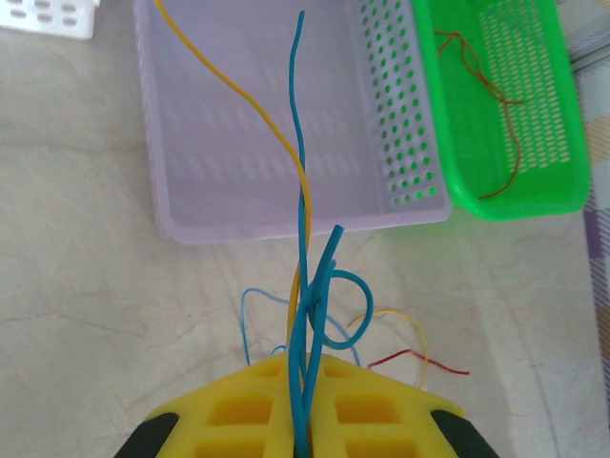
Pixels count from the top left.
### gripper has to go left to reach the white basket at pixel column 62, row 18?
Yes

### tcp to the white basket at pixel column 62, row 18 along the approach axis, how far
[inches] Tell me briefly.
Approximately 9.0 in.

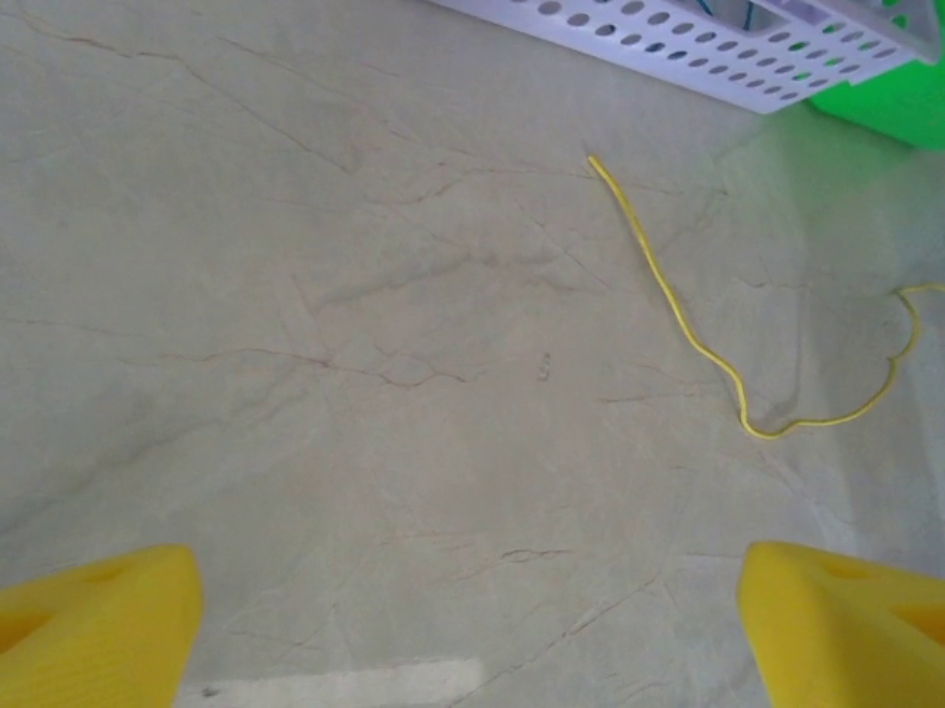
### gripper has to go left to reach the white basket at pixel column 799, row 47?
No

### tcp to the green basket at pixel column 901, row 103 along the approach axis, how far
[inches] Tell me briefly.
Approximately 11.8 in.

